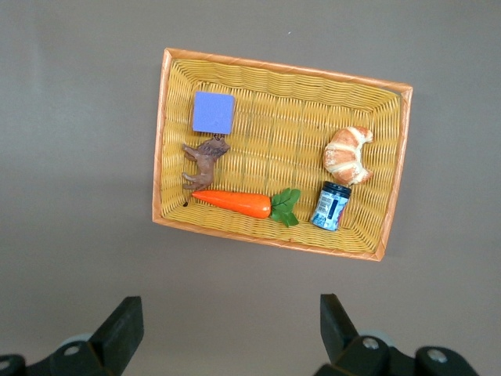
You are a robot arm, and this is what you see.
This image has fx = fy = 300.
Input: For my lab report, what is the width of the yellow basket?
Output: 39.3 cm.
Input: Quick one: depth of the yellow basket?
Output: 53.3 cm.
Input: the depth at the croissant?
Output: 49.5 cm.
